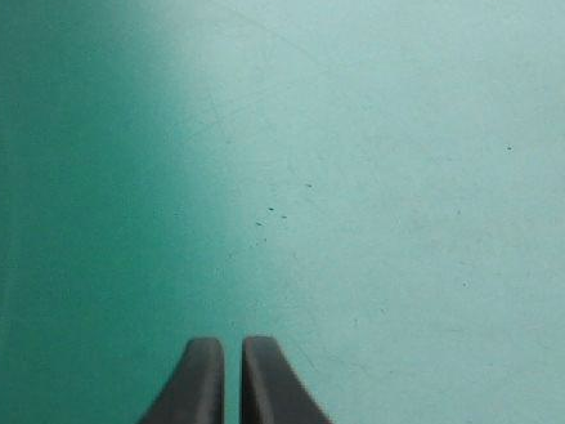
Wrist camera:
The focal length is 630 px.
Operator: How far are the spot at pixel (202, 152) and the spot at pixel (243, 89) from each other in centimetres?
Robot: 6.3cm.
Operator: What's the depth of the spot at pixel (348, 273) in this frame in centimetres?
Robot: 37.6cm.
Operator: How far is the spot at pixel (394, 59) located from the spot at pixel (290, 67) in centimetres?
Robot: 7.5cm.
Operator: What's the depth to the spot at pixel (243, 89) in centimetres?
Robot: 46.4cm.
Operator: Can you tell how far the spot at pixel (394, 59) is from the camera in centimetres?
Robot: 46.9cm.
